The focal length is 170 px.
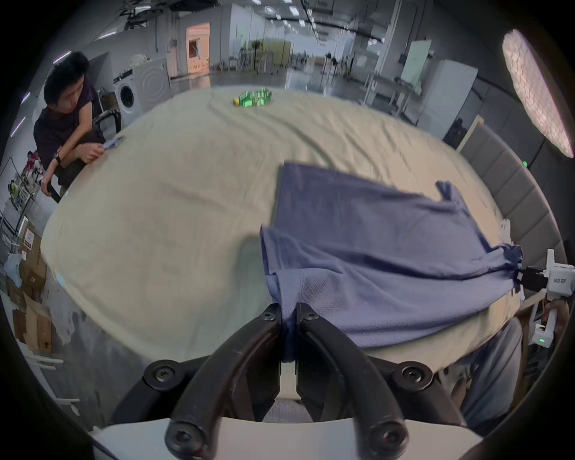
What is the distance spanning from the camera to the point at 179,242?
0.206 meters

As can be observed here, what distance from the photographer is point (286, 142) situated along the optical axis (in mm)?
366

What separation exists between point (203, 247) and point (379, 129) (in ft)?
2.371

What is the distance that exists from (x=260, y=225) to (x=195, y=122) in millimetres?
447

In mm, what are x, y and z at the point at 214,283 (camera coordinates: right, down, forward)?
(-87, 63, 186)

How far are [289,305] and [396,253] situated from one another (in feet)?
0.697

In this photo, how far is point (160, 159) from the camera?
302 mm

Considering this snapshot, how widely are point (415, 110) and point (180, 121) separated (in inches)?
166.46

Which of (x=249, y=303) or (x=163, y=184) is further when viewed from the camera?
(x=163, y=184)

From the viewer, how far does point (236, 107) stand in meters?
0.490

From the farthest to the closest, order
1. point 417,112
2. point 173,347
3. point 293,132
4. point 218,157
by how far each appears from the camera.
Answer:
1. point 417,112
2. point 293,132
3. point 218,157
4. point 173,347

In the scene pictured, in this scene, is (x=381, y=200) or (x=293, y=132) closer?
(x=381, y=200)

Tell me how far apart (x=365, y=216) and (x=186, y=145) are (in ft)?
1.386

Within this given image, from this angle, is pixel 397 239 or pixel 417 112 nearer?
pixel 397 239

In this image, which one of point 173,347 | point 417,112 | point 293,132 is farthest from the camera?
point 417,112

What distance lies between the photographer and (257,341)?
0.066m

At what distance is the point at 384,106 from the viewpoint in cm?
293.8

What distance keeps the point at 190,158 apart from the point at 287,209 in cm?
24.8

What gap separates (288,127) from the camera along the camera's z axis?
0.415 m

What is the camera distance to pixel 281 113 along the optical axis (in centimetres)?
47.7

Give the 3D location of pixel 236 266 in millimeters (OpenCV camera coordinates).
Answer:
(-63, 44, 201)

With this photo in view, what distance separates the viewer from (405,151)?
18.41 inches

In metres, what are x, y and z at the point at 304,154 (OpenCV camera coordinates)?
(0.036, -0.163, 0.343)
